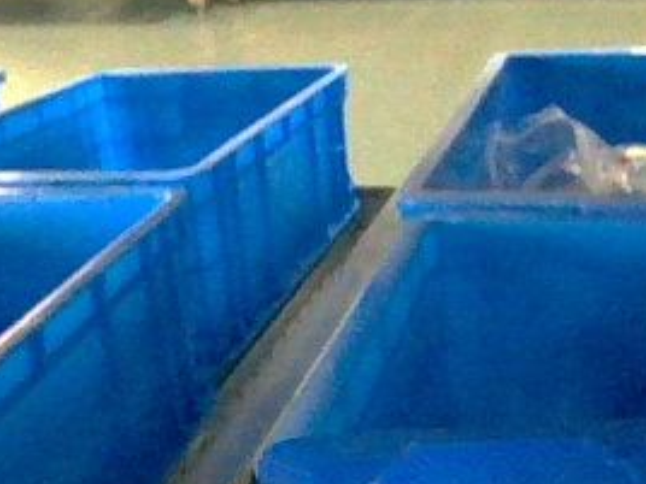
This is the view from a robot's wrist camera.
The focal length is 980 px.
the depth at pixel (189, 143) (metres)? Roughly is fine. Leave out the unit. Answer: 1.12
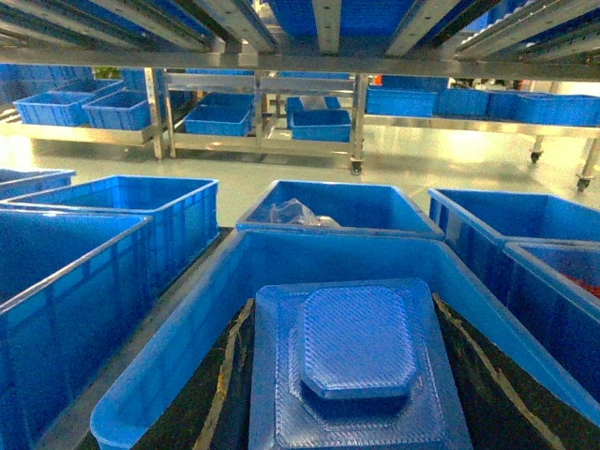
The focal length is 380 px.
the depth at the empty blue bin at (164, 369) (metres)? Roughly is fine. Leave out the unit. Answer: 0.29
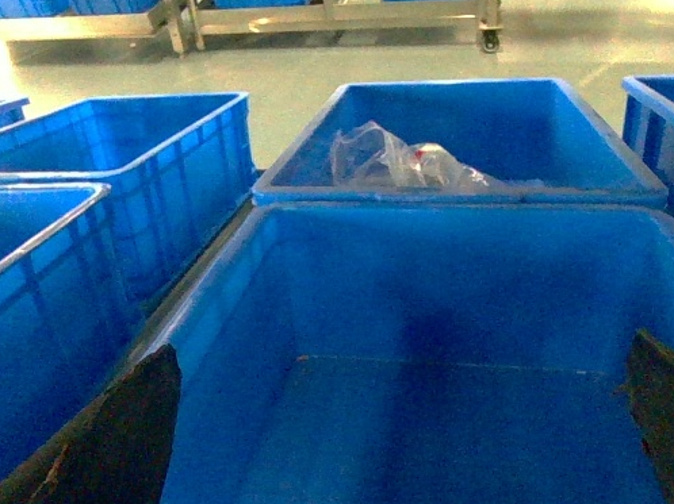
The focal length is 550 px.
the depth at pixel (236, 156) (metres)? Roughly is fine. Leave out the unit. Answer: 0.87
